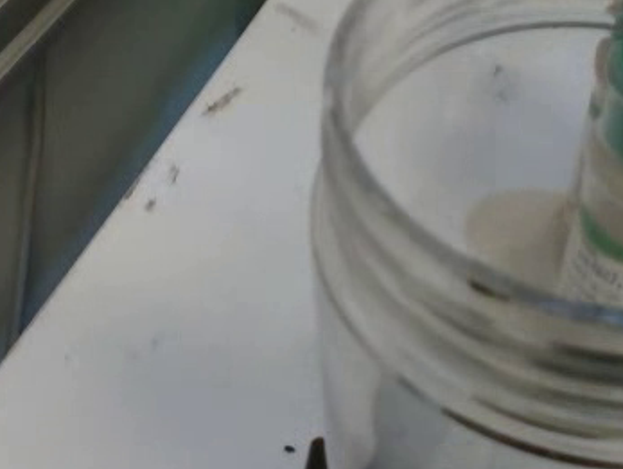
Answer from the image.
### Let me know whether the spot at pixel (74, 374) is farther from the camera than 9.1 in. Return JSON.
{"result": true}

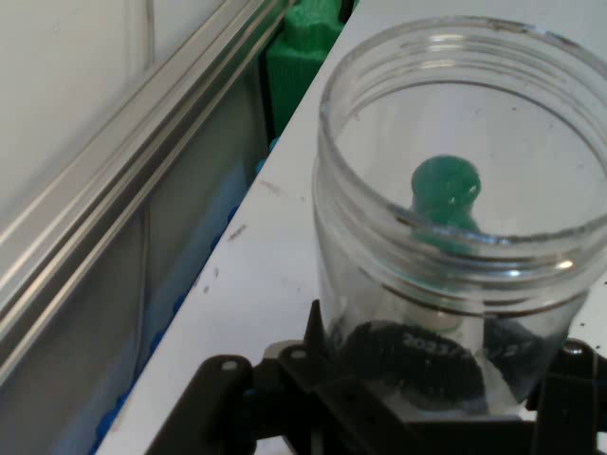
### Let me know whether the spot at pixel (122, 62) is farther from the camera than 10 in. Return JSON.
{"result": true}

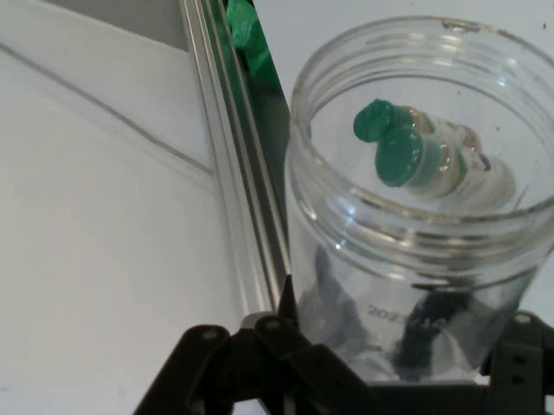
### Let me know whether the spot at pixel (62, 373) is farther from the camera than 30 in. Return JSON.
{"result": false}

